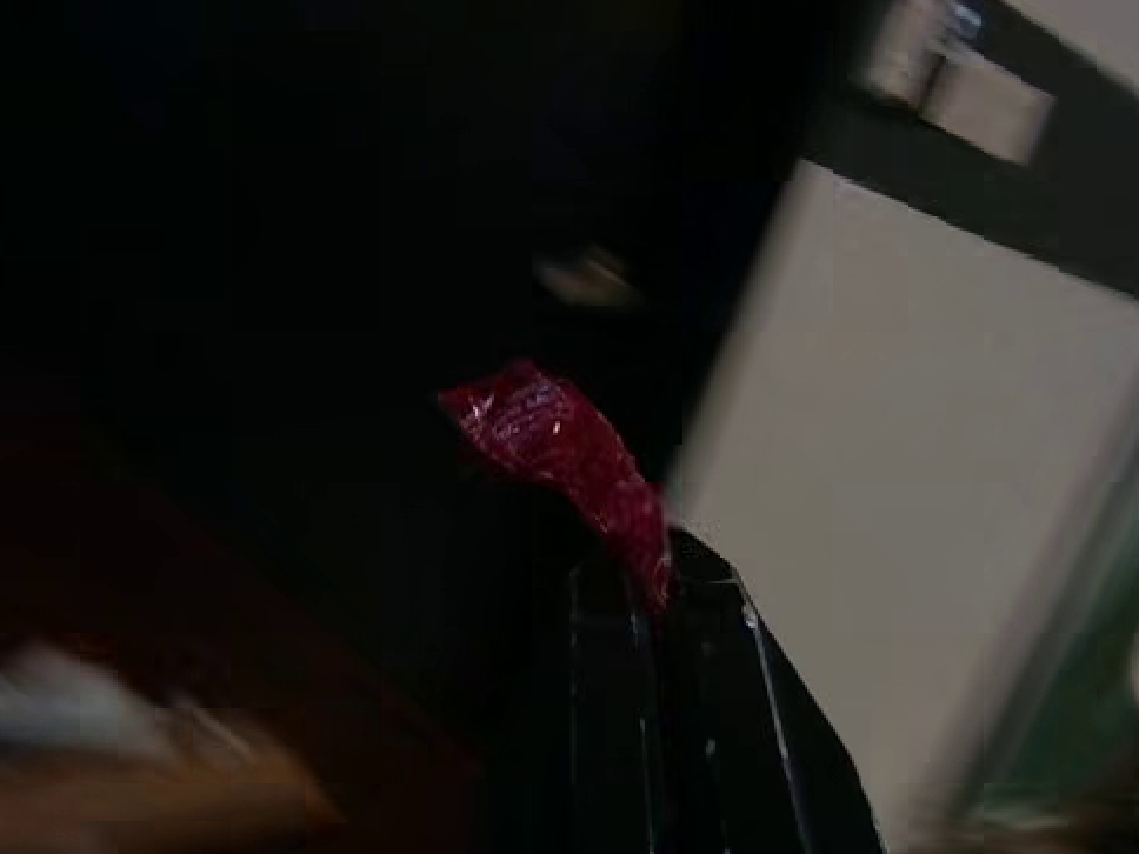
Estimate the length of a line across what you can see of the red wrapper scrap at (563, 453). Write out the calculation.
Actual size: about 2.6 cm
Edge pixels: (483, 380), (669, 549)
Apparent size = sqrt((669 - 483)^2 + (549 - 380)^2) = 251 px
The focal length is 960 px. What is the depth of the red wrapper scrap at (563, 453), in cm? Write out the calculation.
Distance from the camera = focal length * actual size / apparent size = 960 * 2.6 / 251 = 9.9 cm
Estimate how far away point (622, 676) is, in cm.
7.8
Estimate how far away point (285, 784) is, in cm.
38.5
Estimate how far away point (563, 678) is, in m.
0.078
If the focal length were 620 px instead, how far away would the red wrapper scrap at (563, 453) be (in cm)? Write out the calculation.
Distance from the camera = focal length * actual size / apparent size = 620 * 2.6 / 251 = 6.4 cm
